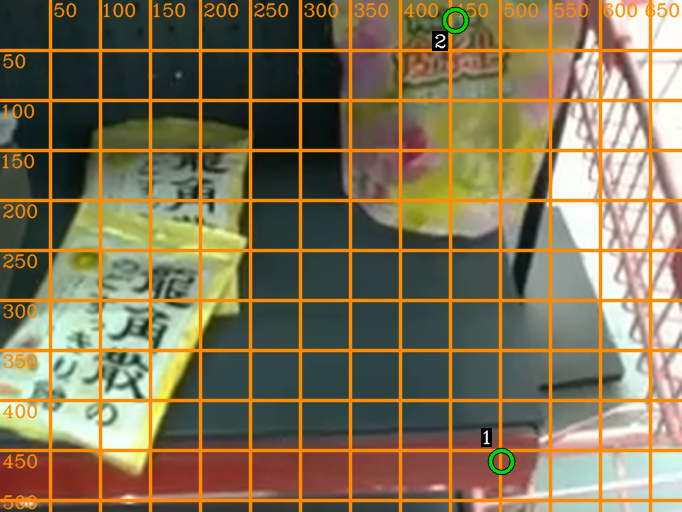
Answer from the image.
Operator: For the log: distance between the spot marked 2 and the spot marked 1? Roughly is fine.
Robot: approx 29 cm
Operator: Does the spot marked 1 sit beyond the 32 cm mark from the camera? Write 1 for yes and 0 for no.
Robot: 1
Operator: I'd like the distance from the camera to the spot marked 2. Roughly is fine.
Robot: That's 60 cm.
